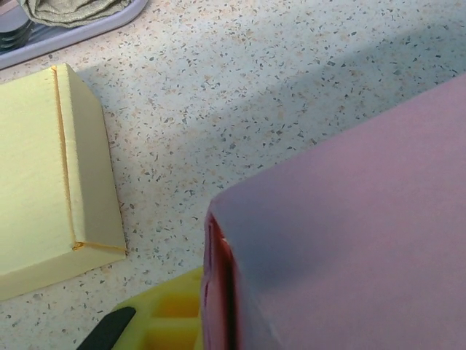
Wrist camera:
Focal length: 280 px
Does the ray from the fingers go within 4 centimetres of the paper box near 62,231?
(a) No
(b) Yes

a

